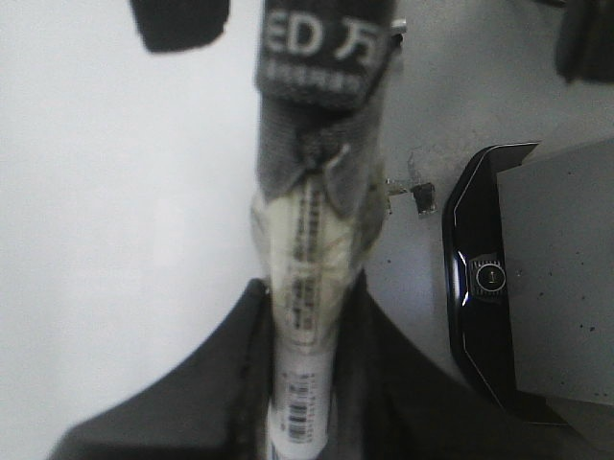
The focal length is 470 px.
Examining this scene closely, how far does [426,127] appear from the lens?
1175 mm

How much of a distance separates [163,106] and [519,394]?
0.781m

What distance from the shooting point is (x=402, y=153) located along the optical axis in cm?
117.2

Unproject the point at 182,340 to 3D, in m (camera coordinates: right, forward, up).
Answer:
(-0.091, 0.345, -0.096)

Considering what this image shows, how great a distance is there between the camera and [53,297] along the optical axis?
289 mm

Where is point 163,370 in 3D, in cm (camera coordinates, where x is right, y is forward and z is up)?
(-10.1, 33.1, -11.3)

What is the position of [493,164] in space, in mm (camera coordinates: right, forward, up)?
(376, 958, 90)

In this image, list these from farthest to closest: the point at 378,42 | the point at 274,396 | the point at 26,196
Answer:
the point at 26,196 > the point at 274,396 > the point at 378,42

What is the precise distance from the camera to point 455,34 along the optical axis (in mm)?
1209

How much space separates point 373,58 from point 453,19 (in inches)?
51.10

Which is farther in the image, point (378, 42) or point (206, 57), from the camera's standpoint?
point (206, 57)

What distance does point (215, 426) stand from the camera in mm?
60

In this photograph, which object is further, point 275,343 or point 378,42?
point 275,343

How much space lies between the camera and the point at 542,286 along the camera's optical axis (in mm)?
718

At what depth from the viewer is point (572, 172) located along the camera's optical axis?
64.4cm

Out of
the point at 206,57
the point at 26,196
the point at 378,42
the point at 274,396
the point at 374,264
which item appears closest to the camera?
the point at 378,42

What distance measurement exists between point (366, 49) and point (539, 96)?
4.082 ft

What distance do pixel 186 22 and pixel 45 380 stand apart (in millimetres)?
255

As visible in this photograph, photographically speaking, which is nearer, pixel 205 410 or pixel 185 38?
pixel 205 410

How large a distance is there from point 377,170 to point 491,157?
3.144 ft

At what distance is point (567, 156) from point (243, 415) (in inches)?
27.61

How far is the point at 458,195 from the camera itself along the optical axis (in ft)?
3.366

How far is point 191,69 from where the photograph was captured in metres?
0.382
